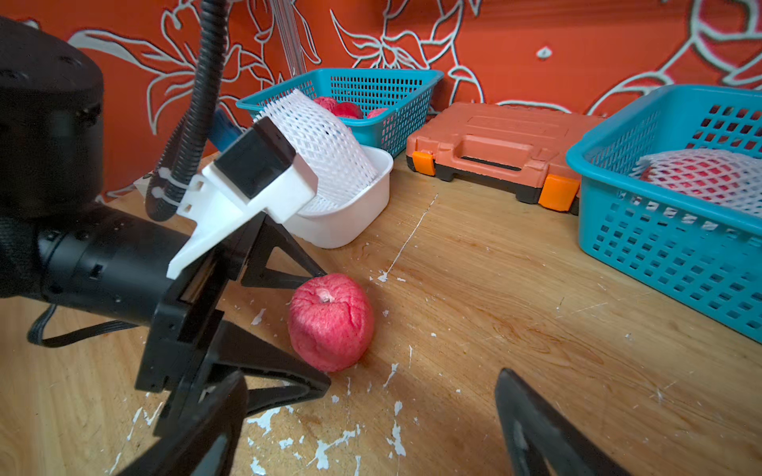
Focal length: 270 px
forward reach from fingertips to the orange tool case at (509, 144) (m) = 0.329
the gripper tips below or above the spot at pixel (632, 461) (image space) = above
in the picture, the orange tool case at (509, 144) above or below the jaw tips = above
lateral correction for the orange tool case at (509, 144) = right
